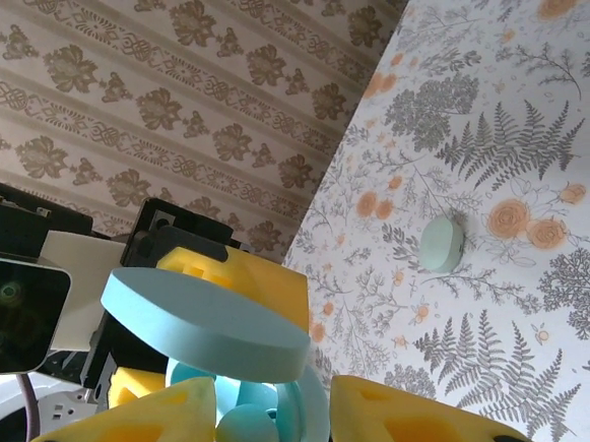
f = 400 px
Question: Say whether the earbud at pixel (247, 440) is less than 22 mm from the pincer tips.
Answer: Yes.

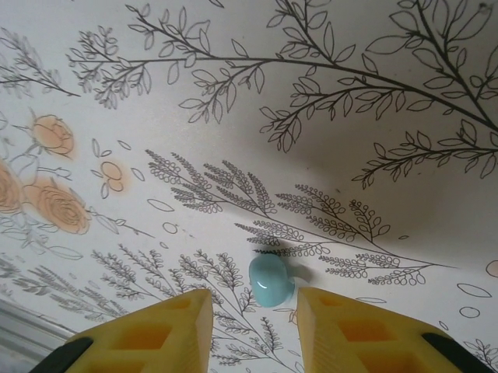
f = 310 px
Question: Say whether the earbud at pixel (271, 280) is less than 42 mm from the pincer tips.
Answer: Yes.

